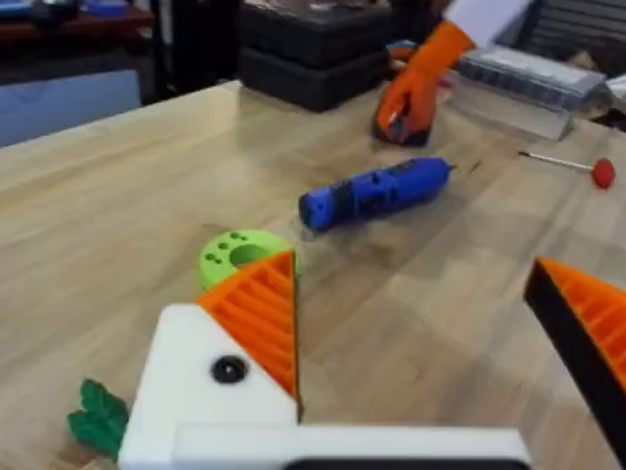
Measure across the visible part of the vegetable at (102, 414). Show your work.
Real size ≈ 3.2 cm
Opposite edges: (89, 445), (111, 394)
Size in the image = sqrt((111 - 89)^2 + (445 - 394)^2) = 56 px
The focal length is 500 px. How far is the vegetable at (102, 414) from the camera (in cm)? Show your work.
Depth = focal length * real size / size in the image = 500 * 3.2 / 56 = 28.6 cm
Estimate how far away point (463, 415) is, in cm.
35.6
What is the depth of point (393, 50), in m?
0.89
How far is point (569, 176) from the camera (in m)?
0.68
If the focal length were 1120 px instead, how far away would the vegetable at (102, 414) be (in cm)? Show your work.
Depth = focal length * real size / size in the image = 1120 * 3.2 / 56 = 64.0 cm
